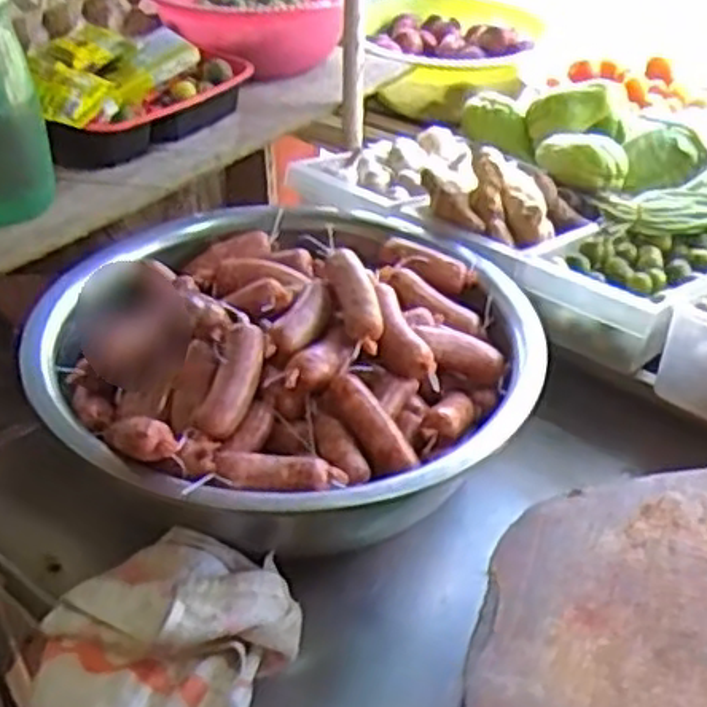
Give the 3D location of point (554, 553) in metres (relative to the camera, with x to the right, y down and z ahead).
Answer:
(0.123, 0.122, 0.554)

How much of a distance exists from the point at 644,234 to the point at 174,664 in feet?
1.93

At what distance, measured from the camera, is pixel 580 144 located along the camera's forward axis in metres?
0.96

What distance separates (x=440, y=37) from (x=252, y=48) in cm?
40.5

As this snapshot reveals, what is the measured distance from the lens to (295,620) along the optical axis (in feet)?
1.90

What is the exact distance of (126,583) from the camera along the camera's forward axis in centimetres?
57.3

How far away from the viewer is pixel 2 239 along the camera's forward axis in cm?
74.8

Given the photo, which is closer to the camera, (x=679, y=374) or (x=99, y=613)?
(x=99, y=613)

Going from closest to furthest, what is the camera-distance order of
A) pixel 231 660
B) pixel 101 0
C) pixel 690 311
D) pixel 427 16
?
1. pixel 231 660
2. pixel 690 311
3. pixel 101 0
4. pixel 427 16

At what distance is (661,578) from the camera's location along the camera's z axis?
0.55 metres

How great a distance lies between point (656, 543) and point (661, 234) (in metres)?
0.40

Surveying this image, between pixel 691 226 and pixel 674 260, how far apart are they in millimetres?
41

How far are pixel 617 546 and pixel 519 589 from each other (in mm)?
77

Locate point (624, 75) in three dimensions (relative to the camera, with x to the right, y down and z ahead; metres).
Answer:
(0.356, -0.359, 1.268)

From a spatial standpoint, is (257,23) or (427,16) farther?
(427,16)

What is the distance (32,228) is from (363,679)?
444 millimetres

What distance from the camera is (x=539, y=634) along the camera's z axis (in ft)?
1.66

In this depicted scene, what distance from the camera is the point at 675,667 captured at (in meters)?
0.49

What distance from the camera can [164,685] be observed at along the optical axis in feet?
1.80

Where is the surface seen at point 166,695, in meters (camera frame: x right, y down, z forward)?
(-0.114, 0.207, 0.542)

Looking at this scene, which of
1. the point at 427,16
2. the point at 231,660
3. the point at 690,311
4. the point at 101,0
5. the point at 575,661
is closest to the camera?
the point at 575,661

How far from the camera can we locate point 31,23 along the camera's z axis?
0.91 m
